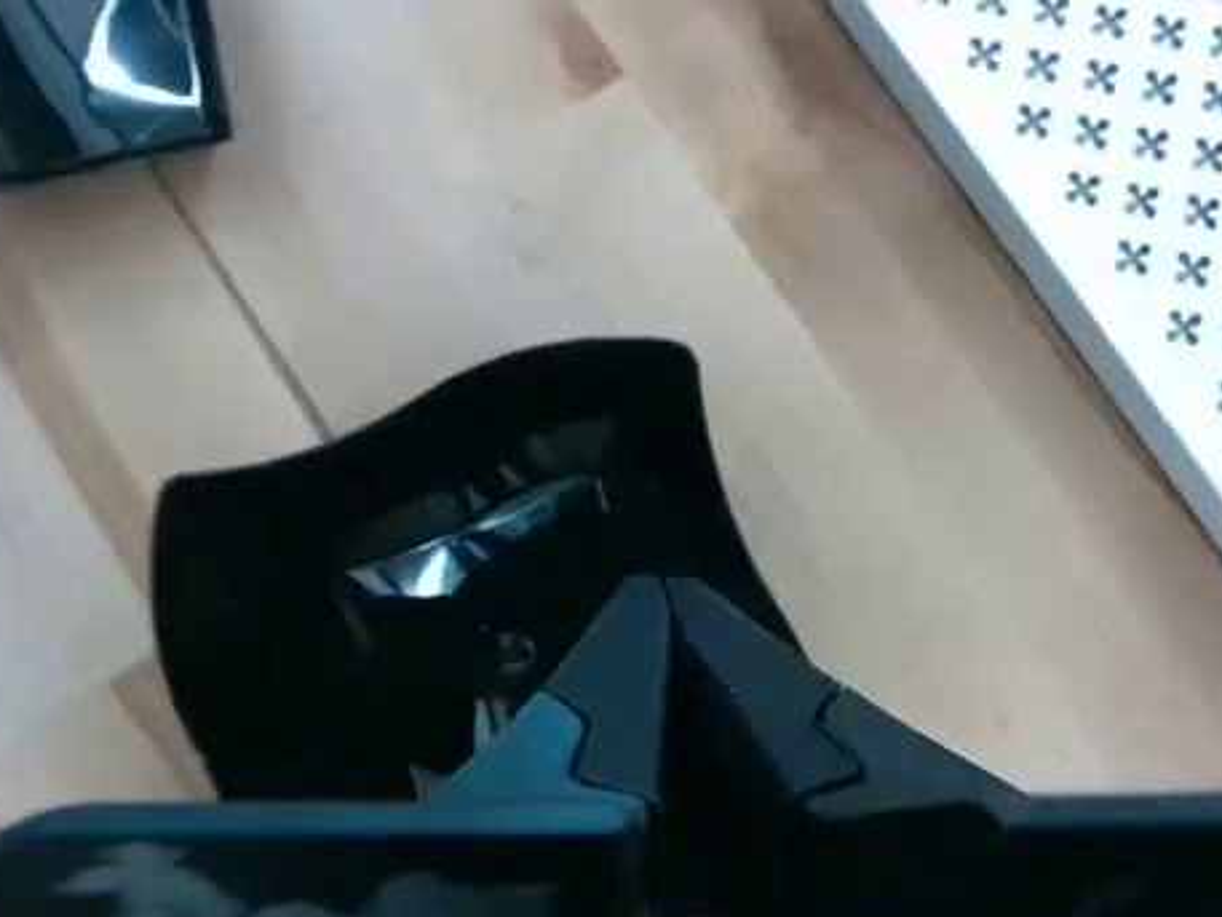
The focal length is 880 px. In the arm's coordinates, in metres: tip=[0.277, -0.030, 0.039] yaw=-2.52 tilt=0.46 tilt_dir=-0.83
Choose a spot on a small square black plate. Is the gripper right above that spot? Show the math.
Small square black plate: at (33, 89)
Where the gripper would land: (672, 605)
Error right in the image ≈ -0.113 m
Error up in the image ≈ 0.092 m
Image right, in the arm's axes = (cos(yaw), sin(yaw)) = (cos(-2.52), sin(-2.52)) = (-0.813, -0.582)
Image up, in the arm's axes = (-sin(yaw), cos(yaw)) = (0.582, -0.813)
Move = error right × image right + error up × image up = -0.113 × (-0.813, -0.582) + 0.092 × (0.582, -0.813) = (0.145, -0.009) m
Target = tip + move = (0.277, -0.030) + (0.145, -0.009) = (0.422, -0.039) m
Distance to move = √(0.145² + (-0.009)²) = 0.145 m
Lined up (within 0.02 m)? 0.145 ≥ 0.02, so no
